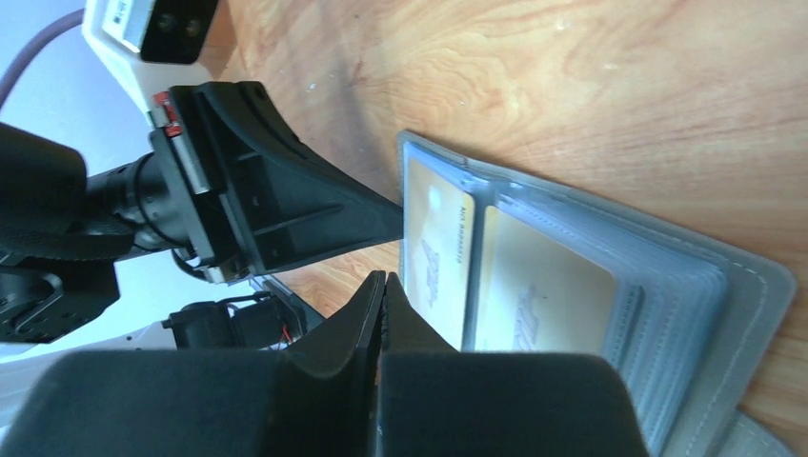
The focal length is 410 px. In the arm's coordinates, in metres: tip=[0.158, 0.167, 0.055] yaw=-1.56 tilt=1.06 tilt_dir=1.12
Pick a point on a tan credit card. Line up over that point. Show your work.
Tan credit card: pixel (545, 289)
Where the gripper would land: (464, 252)
Gap right in the picture ≈ 0.042 m
Gap up in the picture ≈ 0.008 m (as if seen from straight overhead; perspective puts the point's pixel below the landing spot)
Picture right, in the arm's axes = (cos(yaw), sin(yaw)) = (cos(-1.56), sin(-1.56)) = (0.011, -1.000)
Picture up, in the arm's axes = (-sin(yaw), cos(yaw)) = (1.000, 0.011)
Move = gap right * picture right + gap up * picture up = 0.042 * (0.011, -1.000) + 0.008 * (1.000, 0.011) = (0.008, -0.042) m
Target = tip + move = (0.158, 0.167) + (0.008, -0.042) = (0.166, 0.125) m
Distance to move = sqrt(0.008^2 + (-0.042)^2) = 0.043 m
Lined up before moving (within 0.02 m)? 0.043 >= 0.02, so no
